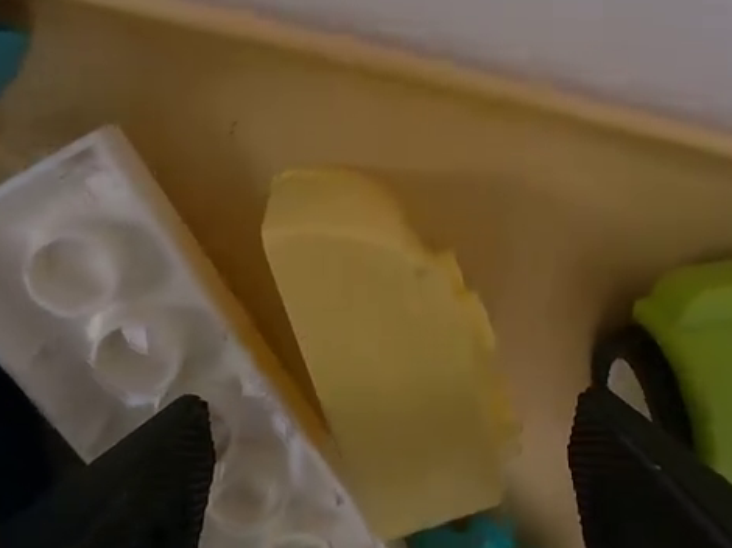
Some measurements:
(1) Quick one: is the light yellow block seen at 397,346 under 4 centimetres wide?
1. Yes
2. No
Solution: 1.
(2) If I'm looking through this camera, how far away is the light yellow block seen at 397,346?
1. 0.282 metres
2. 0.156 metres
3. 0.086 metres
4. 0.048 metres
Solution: 3.
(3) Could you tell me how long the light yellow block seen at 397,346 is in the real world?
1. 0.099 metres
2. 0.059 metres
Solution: 2.
